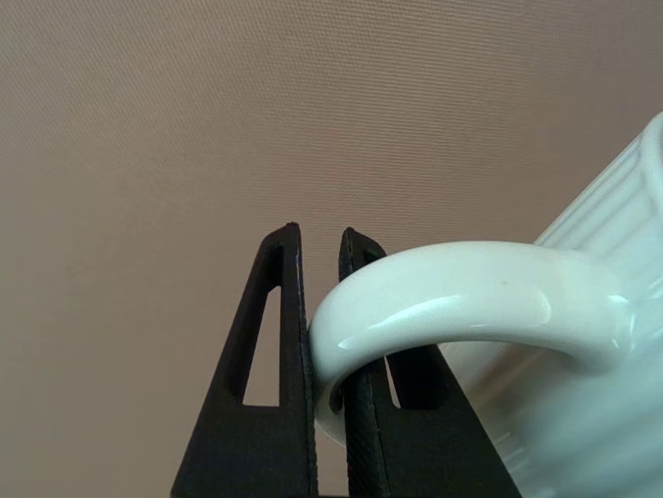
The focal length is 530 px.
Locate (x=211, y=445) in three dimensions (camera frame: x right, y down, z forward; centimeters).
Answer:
(-1.8, 2.9, 7.6)

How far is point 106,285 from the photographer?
0.244 meters

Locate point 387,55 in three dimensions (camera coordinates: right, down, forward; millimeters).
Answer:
(22, -79, 224)

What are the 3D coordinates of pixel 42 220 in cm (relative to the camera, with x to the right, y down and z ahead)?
(-12.3, -1.2, 21.5)

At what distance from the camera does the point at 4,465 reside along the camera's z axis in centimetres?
29.5

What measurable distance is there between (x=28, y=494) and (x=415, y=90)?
331 millimetres

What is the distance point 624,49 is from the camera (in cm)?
25.4

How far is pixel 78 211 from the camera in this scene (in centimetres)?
21.8

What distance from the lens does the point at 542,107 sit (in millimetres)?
258

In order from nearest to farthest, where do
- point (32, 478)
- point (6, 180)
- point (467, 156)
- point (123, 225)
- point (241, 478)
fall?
1. point (241, 478)
2. point (6, 180)
3. point (123, 225)
4. point (467, 156)
5. point (32, 478)

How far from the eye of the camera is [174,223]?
0.236 meters

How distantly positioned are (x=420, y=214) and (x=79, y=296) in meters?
0.171

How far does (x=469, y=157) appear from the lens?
0.859 ft

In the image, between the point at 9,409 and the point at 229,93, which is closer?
the point at 229,93

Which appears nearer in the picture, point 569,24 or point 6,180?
point 6,180

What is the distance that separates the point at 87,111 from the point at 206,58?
0.166 ft

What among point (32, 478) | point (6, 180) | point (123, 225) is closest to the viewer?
point (6, 180)

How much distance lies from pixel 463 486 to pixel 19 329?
237 millimetres

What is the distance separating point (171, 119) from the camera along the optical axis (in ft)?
0.690

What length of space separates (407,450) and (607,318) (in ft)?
0.125

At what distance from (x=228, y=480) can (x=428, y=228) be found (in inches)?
8.70

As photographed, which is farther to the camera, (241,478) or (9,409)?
(9,409)

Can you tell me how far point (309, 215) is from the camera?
255 millimetres
